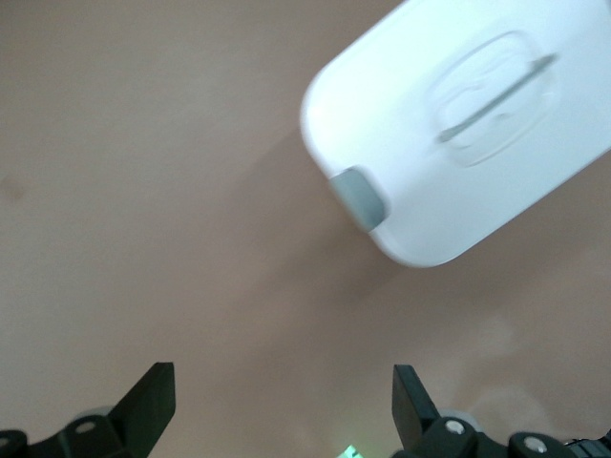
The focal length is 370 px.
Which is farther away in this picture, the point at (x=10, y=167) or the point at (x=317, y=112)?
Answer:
the point at (x=10, y=167)
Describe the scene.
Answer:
A white, rounded container with a grey clasp and a grey bar on top lies at the upper right, running out of the frame. The surface beneath is plain brown with soft shadows. Two black gripper fingers reach in from the bottom, with a small green glow between them.
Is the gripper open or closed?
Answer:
Open
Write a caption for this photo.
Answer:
A white container with rounded corners and a grey clasp sits on a brown surface near a gripper.
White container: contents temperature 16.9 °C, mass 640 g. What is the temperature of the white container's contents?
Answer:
The contents of the white container are at 16.9 °C.
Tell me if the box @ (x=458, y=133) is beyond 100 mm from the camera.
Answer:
yes
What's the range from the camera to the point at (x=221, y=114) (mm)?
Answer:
478 mm
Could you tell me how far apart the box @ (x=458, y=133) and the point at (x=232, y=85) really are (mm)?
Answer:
282 mm
